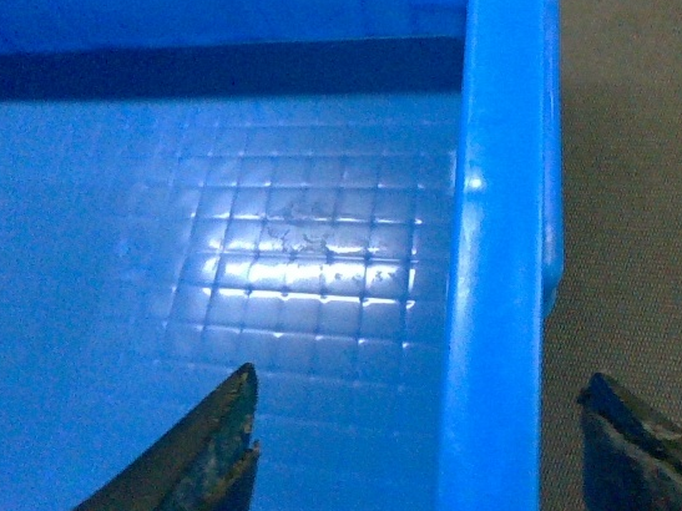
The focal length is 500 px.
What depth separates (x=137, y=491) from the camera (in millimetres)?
68

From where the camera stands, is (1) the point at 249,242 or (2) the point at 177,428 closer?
(2) the point at 177,428

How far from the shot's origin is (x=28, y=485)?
0.256 m

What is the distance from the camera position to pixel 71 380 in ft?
0.890

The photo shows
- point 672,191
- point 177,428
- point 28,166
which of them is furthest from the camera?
point 28,166

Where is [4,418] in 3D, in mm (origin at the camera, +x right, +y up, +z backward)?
(-178, -87, -272)

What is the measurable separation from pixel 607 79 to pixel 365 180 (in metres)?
0.151

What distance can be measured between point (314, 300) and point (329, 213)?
49mm

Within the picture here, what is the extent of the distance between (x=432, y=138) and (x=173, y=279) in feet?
0.530

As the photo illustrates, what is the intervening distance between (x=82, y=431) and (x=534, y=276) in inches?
10.13

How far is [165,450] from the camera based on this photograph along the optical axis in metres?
0.075

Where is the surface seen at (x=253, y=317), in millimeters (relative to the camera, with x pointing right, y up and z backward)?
(-45, -32, -261)

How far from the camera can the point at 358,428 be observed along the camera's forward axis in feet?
0.744

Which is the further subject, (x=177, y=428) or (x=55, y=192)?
(x=55, y=192)

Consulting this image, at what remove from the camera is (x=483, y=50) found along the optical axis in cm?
9.3

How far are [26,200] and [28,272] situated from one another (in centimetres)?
5.1

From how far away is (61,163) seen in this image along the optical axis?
0.329m

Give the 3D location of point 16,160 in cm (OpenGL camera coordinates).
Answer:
(-21.1, 6.2, -33.7)

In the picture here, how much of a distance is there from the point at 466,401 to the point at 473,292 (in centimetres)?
1.7

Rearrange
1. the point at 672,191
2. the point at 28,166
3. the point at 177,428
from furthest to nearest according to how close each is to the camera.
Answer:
1. the point at 28,166
2. the point at 672,191
3. the point at 177,428

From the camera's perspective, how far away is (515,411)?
7.6 centimetres

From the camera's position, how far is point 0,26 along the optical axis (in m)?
0.334

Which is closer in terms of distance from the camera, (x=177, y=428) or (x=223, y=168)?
(x=177, y=428)
